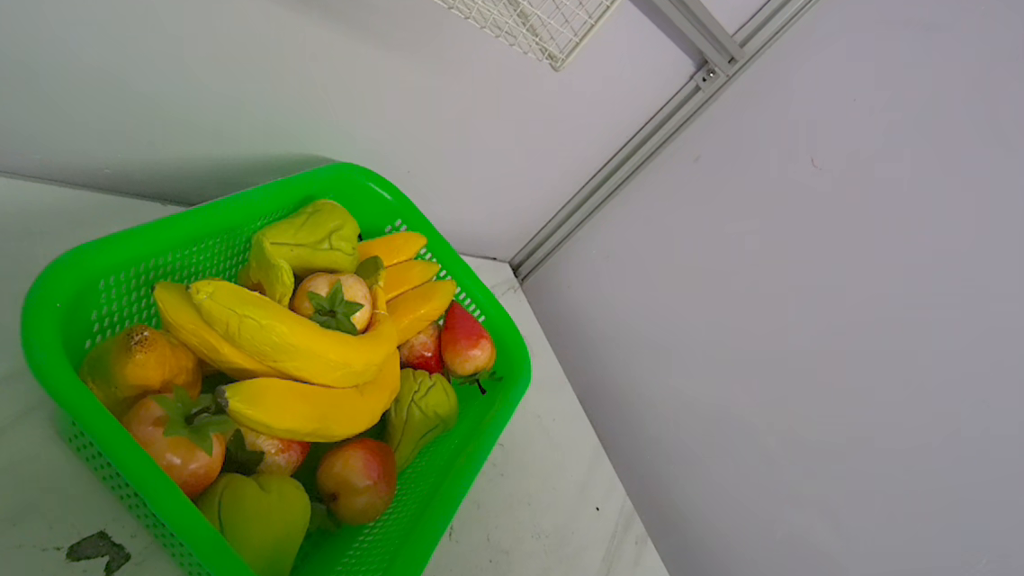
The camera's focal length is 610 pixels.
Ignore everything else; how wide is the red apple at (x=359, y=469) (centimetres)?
approximately 5.7 centimetres

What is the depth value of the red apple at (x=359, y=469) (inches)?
approximately 17.3 inches

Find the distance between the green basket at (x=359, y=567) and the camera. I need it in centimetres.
approximately 39.9 centimetres

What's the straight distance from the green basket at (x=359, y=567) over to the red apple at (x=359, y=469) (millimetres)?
approximately 65 millimetres

